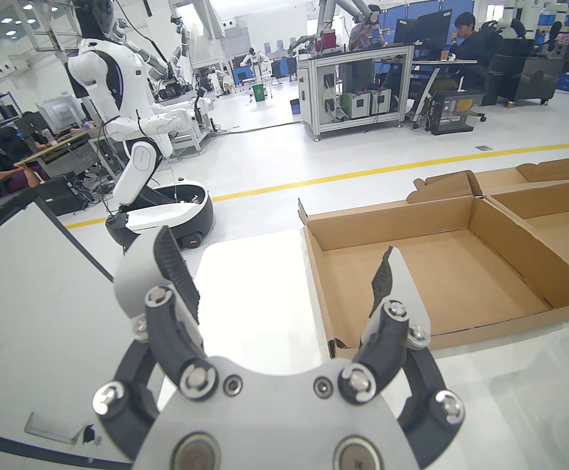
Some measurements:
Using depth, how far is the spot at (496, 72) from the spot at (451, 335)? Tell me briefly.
Roughly 3.77 meters in a straight line.
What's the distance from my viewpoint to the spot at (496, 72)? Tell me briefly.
2.21 meters or so.
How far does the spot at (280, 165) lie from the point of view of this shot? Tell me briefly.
Looks like 2.50 meters.
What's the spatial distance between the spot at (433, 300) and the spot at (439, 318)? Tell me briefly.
Roughly 0.03 meters.
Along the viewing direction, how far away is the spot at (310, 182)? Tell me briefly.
Approximately 2.08 meters.
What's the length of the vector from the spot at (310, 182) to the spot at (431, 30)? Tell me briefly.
Around 2.23 meters, point to point.
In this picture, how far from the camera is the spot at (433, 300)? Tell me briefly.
About 0.30 meters.
